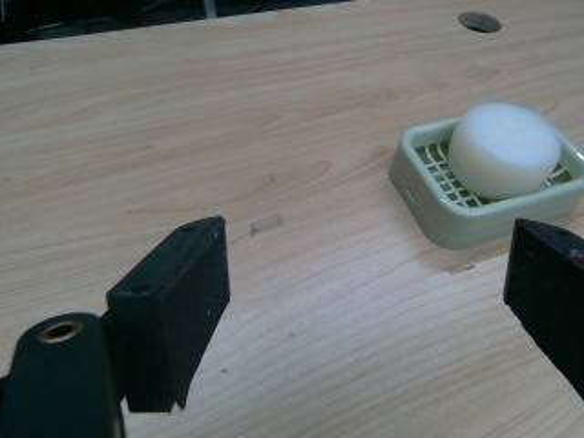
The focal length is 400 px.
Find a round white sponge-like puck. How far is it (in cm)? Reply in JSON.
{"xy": [500, 148], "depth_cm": 23.8}
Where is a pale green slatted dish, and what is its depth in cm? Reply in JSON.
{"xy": [420, 183], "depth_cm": 24.9}
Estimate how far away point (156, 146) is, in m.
0.289
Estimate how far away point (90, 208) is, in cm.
25.1
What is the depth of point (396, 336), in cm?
21.5
